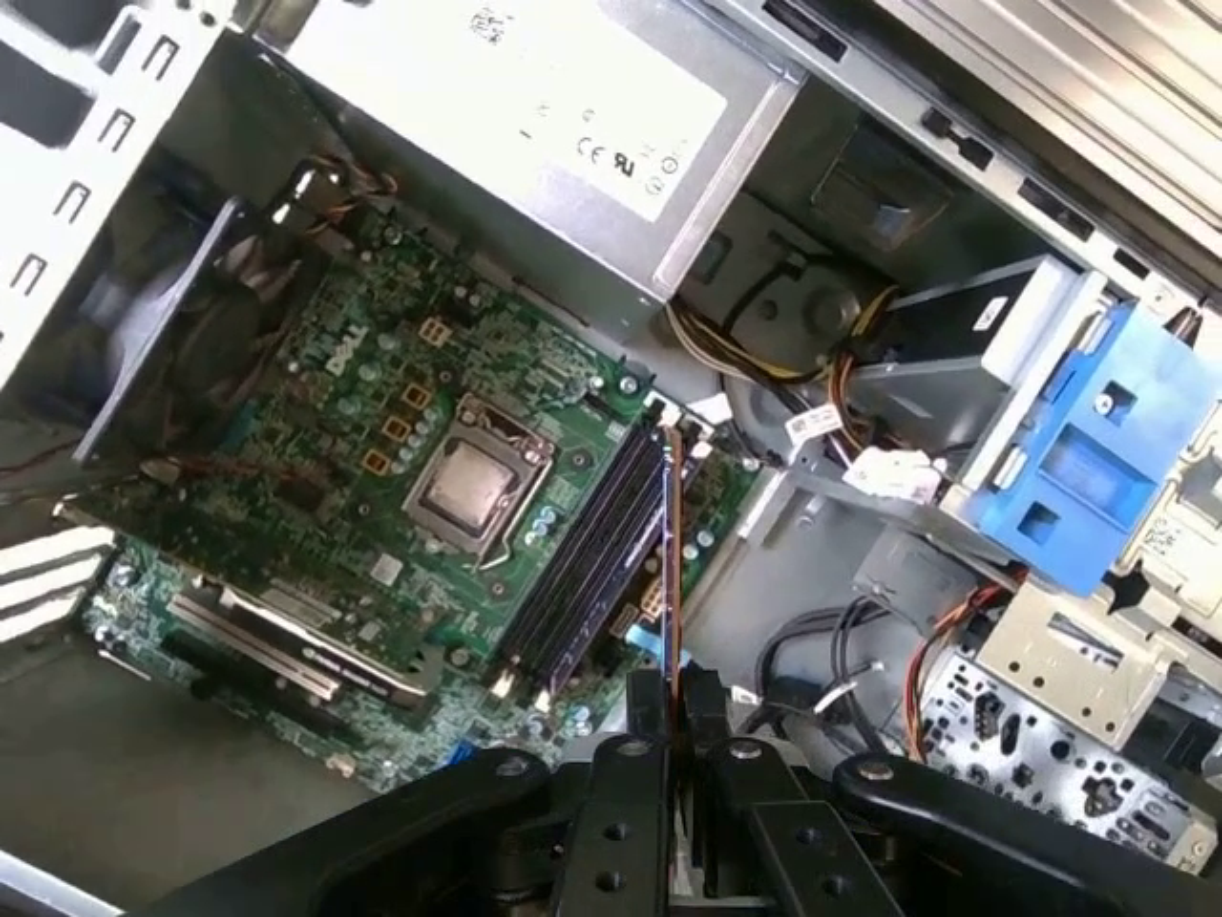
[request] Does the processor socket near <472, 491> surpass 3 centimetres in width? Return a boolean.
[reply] true
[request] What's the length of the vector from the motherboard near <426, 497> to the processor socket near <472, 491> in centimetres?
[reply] 2.2 centimetres
